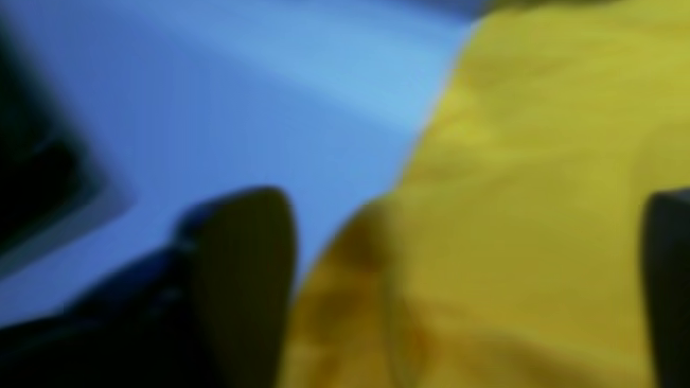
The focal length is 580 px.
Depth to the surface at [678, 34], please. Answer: That's 0.298 m.
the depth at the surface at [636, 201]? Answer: It's roughly 0.246 m from the lens.
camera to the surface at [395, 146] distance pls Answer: Roughly 0.313 m from the viewpoint.
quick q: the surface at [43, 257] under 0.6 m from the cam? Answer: yes
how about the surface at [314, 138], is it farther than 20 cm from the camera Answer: yes
